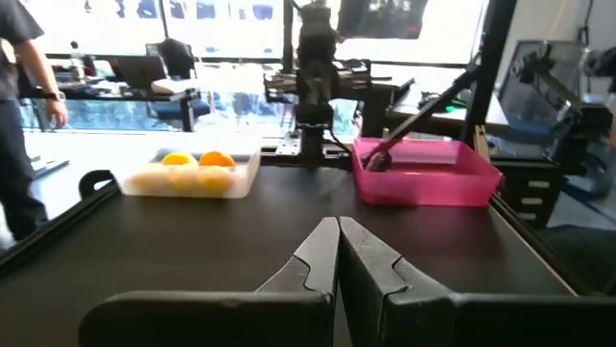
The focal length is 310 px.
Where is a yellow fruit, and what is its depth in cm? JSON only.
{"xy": [215, 178], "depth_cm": 56.6}
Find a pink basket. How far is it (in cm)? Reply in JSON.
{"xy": [463, 186], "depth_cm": 54.9}
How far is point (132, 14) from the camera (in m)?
3.027
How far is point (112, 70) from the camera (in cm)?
229.9
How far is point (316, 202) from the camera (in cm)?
57.5
